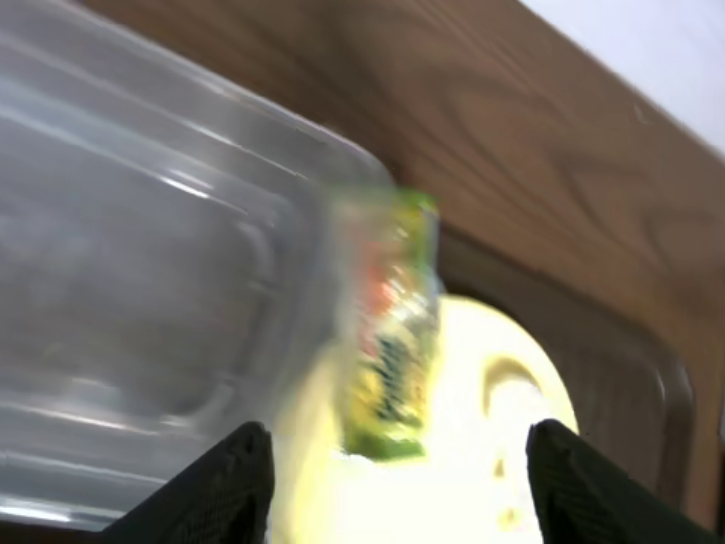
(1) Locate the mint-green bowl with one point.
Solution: no mint-green bowl in this image
